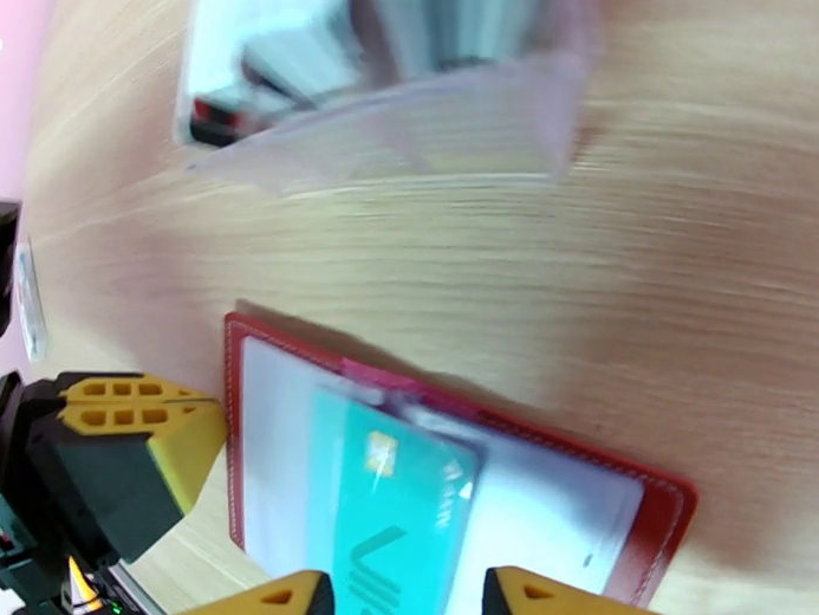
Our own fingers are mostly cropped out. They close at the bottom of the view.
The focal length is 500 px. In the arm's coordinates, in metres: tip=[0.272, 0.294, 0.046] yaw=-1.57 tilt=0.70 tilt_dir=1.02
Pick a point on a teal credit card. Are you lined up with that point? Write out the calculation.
Teal credit card: pixel (390, 484)
Where the gripper would land, going straight down: (492, 521)
Gap right in the picture ≈ -0.030 m
Gap up in the picture ≈ 0.005 m
Picture right, in the arm's axes = (cos(yaw), sin(yaw)) = (cos(-1.57), sin(-1.57)) = (0.001, -1.000)
Picture up, in the arm's axes = (-sin(yaw), cos(yaw)) = (1.000, 0.001)
Move = gap right * picture right + gap up * picture up = -0.030 * (0.001, -1.000) + 0.005 * (1.000, 0.001) = (0.005, 0.030) m
Goal = tip + move = (0.272, 0.294) + (0.005, 0.030) = (0.277, 0.324) m
Length of the move = sqrt(0.005^2 + 0.030^2) = 0.030 m
Lined up (within 0.02 m)? 0.030 >= 0.02, so no
